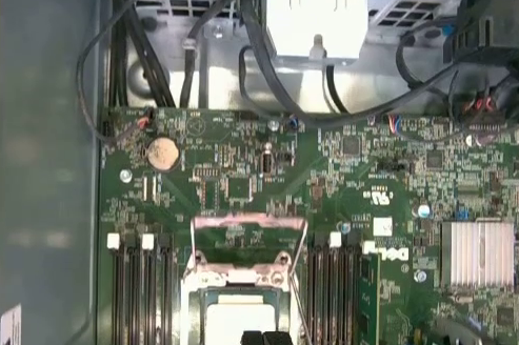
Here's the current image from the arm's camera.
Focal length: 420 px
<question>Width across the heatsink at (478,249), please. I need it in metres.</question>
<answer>about 0.047 m</answer>
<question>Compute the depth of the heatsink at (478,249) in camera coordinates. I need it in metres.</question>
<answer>about 0.274 m</answer>
